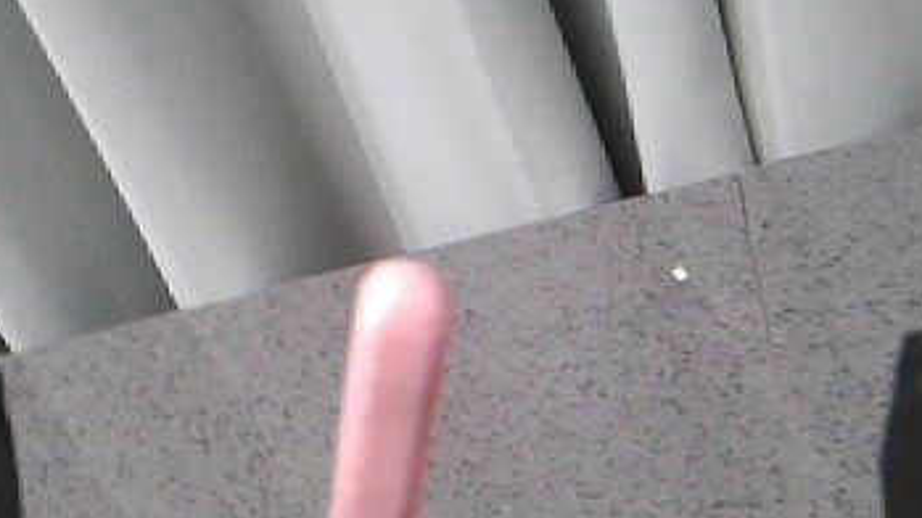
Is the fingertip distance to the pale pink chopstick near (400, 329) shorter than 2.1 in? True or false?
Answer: true
